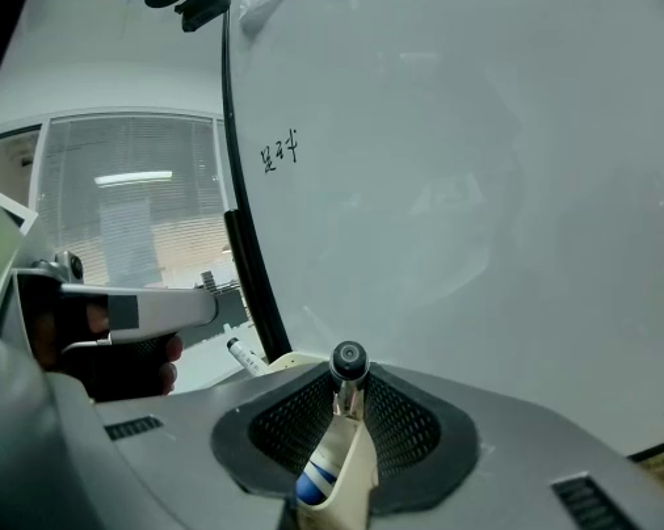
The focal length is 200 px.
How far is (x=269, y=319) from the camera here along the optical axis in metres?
0.209

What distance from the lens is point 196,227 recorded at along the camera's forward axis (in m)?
1.217

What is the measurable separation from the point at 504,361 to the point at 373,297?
0.097m

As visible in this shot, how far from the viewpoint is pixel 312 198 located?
0.484ft

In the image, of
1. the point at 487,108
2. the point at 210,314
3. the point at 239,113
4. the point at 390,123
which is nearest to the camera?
the point at 487,108

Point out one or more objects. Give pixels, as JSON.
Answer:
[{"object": "whiteboard marker", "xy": [339, 445]}]

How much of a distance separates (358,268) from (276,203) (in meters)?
0.096

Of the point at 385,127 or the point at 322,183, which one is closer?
the point at 385,127

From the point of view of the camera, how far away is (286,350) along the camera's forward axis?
0.209m

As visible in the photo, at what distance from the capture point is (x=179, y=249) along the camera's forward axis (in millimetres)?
1134

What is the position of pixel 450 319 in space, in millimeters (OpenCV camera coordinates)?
(72, 33, 105)

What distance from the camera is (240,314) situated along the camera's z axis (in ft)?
4.274

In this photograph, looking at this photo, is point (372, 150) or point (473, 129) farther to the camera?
point (372, 150)

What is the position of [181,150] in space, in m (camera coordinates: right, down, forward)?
(-1.082, -0.817, 1.139)

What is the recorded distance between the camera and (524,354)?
0.080 m

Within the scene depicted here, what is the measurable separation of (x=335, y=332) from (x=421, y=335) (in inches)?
2.89

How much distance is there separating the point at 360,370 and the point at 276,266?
0.438ft

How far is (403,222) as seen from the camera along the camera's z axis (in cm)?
11.2
